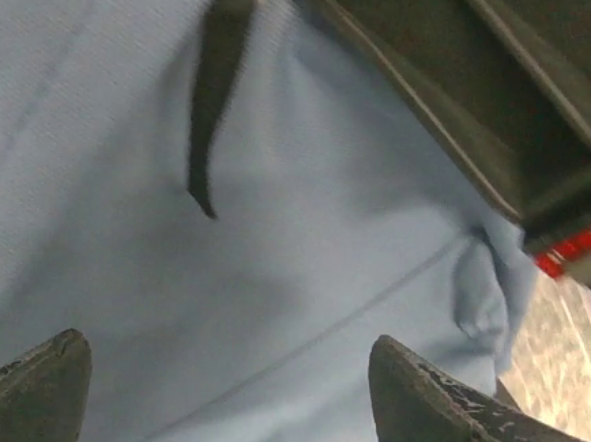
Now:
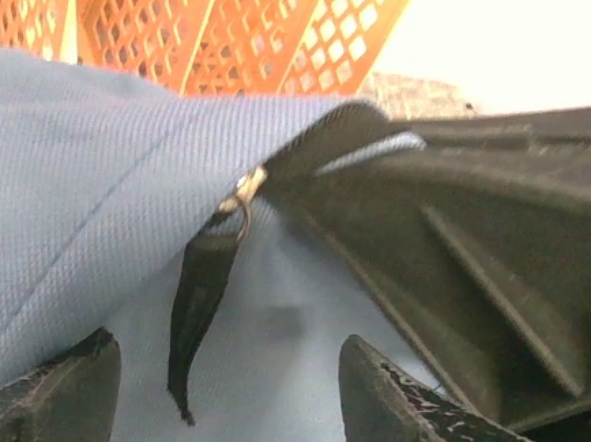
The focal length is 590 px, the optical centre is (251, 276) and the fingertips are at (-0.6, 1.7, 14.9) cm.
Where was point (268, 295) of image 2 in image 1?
[283, 119]
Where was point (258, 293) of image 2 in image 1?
[271, 116]
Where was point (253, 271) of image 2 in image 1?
[265, 88]
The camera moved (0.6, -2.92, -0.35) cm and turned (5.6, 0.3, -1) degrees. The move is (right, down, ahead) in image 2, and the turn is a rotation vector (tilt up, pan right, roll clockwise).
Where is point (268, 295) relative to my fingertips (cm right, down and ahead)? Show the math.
Match in image 1: (283, 119)
Lens distortion: small
Corrected for the turn = (283, 119) rotated by (-5.6, -0.3, 1) degrees = (281, 180)
Shift in y = 180 - 295 = -115 px
Pixels from centre = 180 - 276 = -96 px
Depth = (focal length * move down - pixels from centre * move ahead) / shift = (590 * (-2.92) - (-96) * (-0.35)) / (-115) = (-1722.8 - 33.6) / (-115) = -1756.4 / (-115) = 15.3 cm
Right of the camera = (x - centre x) * depth / focal length = (268 - 251) * 15.3 / 590 = 0.4 cm
Down from the camera = (y - centre y) * depth / focal length = (295 - 276) * 15.3 / 590 = 0.5 cm
From the fingertips = (right, down, depth) - fingertips = (0.4, 0.5, 15.3) - (-0.6, 1.7, 14.9) = (1.0, -1.2, 0.4) cm
Between the fingers? maybe
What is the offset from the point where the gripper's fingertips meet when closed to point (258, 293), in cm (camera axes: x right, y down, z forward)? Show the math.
Match in image 1: (271, 116)
Lens distortion: small
Corrected for the turn = (271, 116) rotated by (-5.6, -0.3, 1) degrees = (270, 177)
Shift in y = 177 - 293 = -116 px
Pixels from centre = 177 - 276 = -99 px
Depth = (focal length * move down - pixels from centre * move ahead) / shift = (590 * (-2.92) - (-99) * (-0.35)) / (-116) = (-1722.8 - 34.65) / (-116) = -1757.45 / (-116) = 15.2 cm
Right of the camera = (x - centre x) * depth / focal length = (258 - 251) * 15.2 / 590 = 0.2 cm
Down from the camera = (y - centre y) * depth / focal length = (293 - 276) * 15.2 / 590 = 0.4 cm
From the fingertips = (right, down, depth) - fingertips = (0.2, 0.4, 15.2) - (-0.6, 1.7, 14.9) = (0.8, -1.3, 0.3) cm
Between the fingers? maybe
